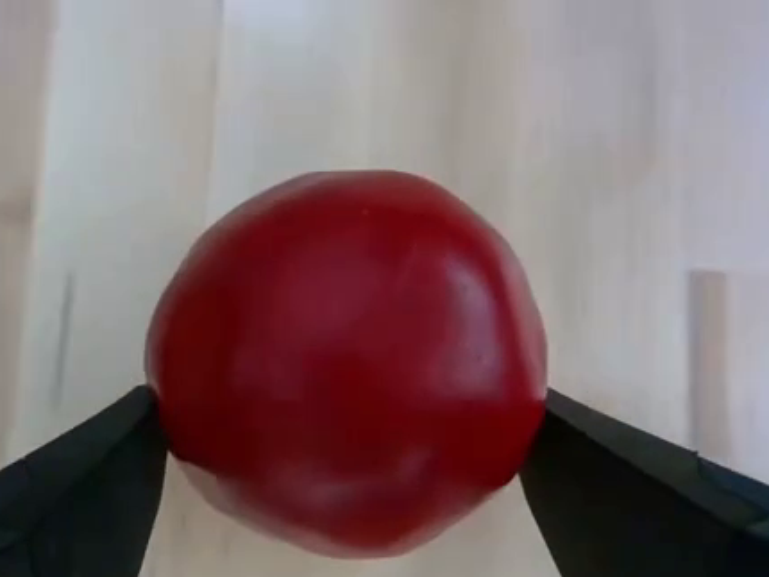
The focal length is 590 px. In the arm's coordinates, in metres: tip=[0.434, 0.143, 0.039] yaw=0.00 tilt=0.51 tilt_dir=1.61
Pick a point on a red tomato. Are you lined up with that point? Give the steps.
Red tomato: at (347, 333)
Where the gripper would land: (356, 417)
Offset right in the picture ≈ -0.003 m
Offset up in the picture ≈ 0.012 m
Picture right, in the arm's axes = (cos(yaw), sin(yaw)) = (cos(0.00), sin(0.00)) = (1.000, 0.000)
Picture up, in the arm's axes = (-sin(yaw), cos(yaw)) = (0.000, 1.000)
Move = offset right × picture right + offset up × picture up = -0.003 × (1.000, 0.000) + 0.012 × (0.000, 1.000) = (-0.003, 0.012) m
Target = tip + move = (0.434, 0.143) + (-0.003, 0.012) = (0.431, 0.155) m
Length of the move = √((-0.003)² + 0.012²) = 0.012 m
Lined up (within 0.02 m)? 0.012 < 0.02, so yes
